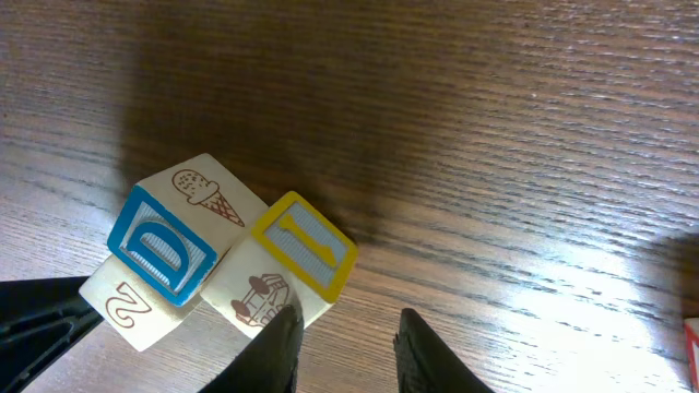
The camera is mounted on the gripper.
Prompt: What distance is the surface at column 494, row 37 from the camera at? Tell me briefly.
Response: From the lens, the surface at column 494, row 37 is about 8.5cm away.

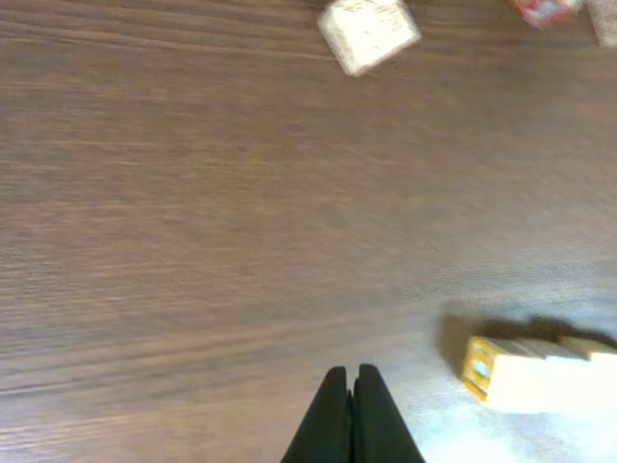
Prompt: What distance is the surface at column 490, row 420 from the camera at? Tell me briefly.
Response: From the lens, the surface at column 490, row 420 is about 28.5cm away.

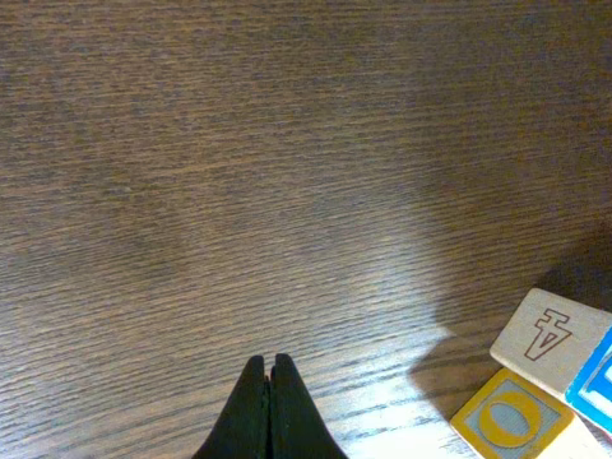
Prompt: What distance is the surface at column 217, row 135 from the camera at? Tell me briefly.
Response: From the lens, the surface at column 217, row 135 is about 11.6cm away.

